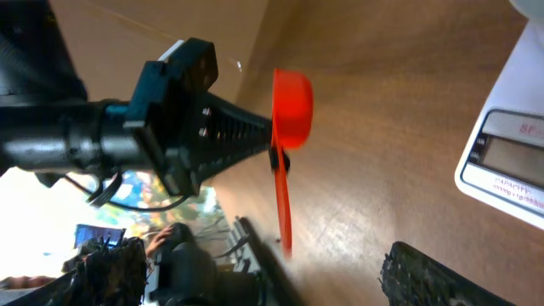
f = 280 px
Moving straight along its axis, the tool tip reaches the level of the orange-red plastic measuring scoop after 106 mm.
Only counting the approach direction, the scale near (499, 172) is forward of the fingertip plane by 90 mm.
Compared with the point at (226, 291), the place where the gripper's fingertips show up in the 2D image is higher.
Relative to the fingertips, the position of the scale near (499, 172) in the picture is higher.
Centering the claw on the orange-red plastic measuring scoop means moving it 15 mm right and 29 mm up.
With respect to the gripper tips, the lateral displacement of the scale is 153 mm right.
